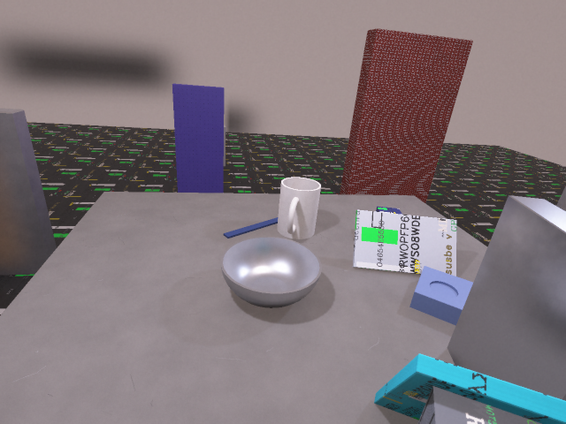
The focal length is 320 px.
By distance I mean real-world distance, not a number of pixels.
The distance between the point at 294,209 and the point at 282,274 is 10.7cm.
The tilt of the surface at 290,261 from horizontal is 53°.
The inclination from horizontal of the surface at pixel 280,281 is 2°.
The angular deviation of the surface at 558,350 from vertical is 0°.
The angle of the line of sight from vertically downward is 66°.
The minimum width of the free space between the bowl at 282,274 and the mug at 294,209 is 5.0cm.
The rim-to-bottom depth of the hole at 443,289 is 0.3cm.
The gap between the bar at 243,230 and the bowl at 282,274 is 9.3cm.
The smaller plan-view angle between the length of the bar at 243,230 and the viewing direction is 46°.
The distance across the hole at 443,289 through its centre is 3.5cm.
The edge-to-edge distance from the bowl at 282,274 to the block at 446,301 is 12.3cm.
